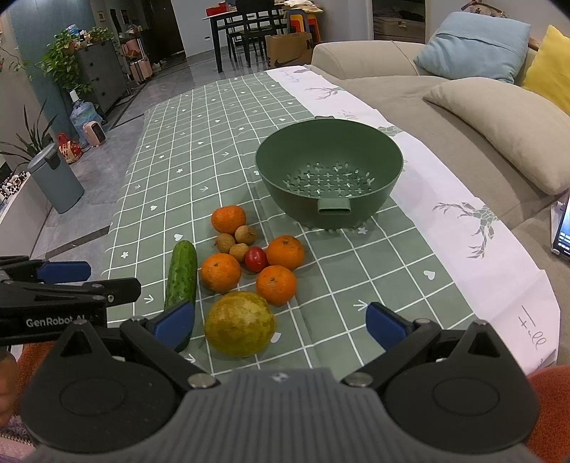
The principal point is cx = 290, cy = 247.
(1) Give the position of the green cucumber in the camera frame (x right, y down, z forward), in centimetres.
Solution: (-11.4, 3.9, 29.4)
